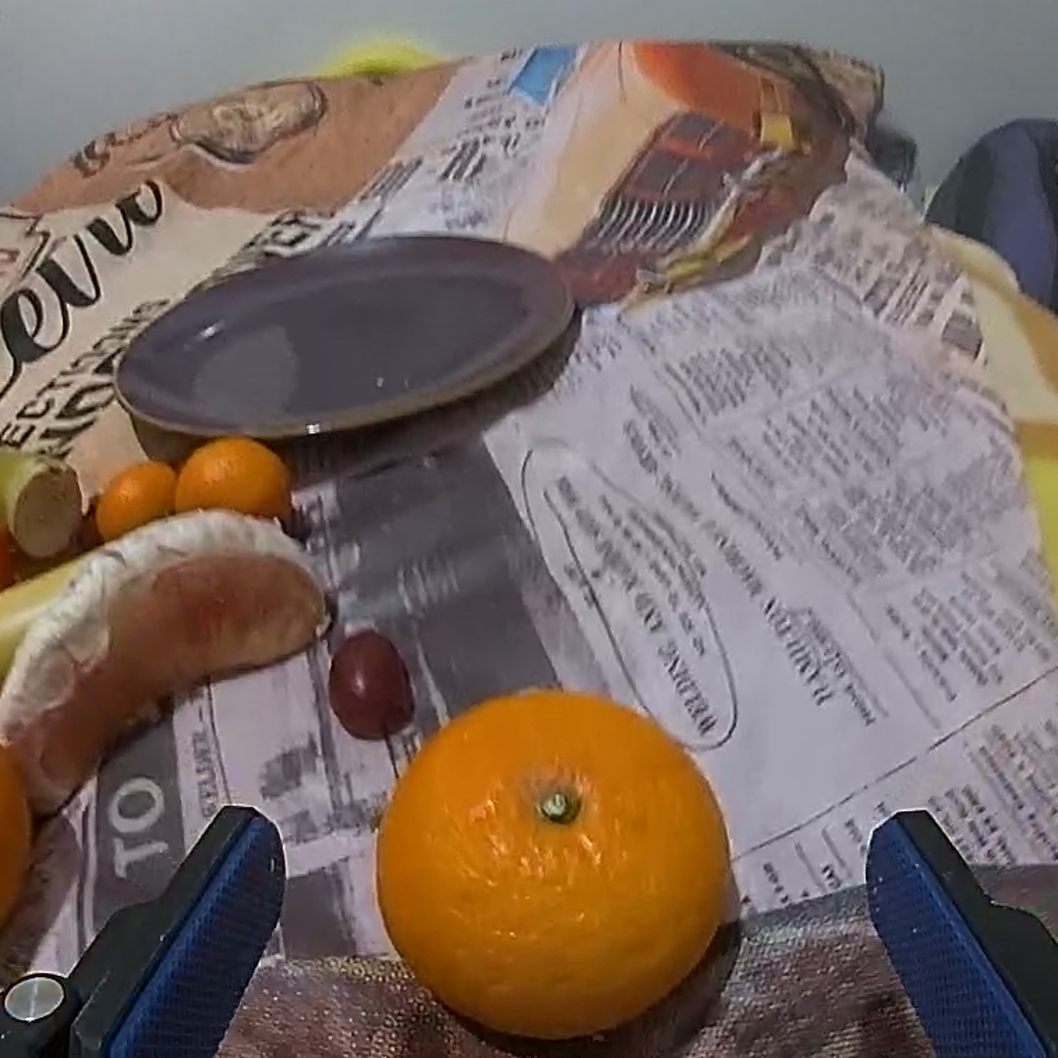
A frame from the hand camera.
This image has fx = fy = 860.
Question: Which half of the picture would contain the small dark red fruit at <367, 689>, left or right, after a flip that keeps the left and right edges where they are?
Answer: Left

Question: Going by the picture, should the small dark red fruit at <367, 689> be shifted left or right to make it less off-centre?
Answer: Right

